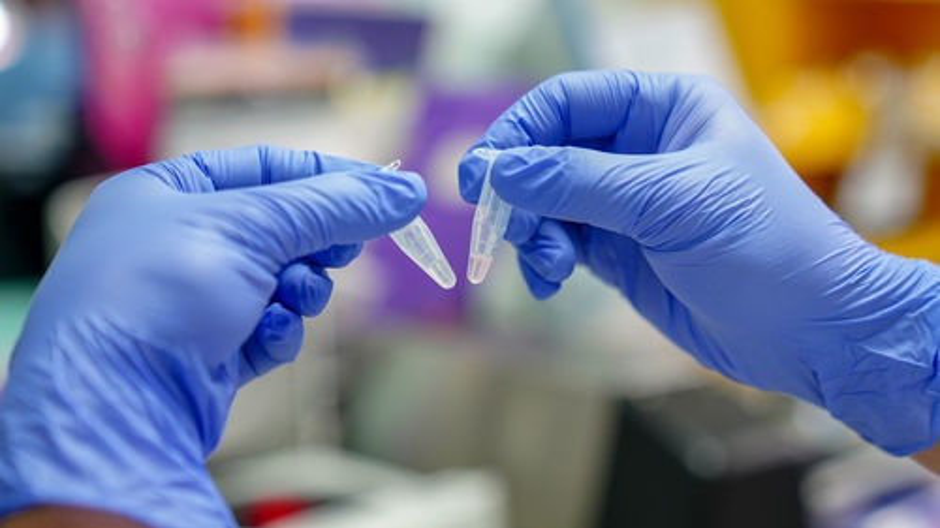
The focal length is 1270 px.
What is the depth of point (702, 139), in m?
0.374
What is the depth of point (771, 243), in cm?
36.8
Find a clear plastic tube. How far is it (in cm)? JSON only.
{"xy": [485, 224], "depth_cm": 37.0}
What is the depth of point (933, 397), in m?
0.376
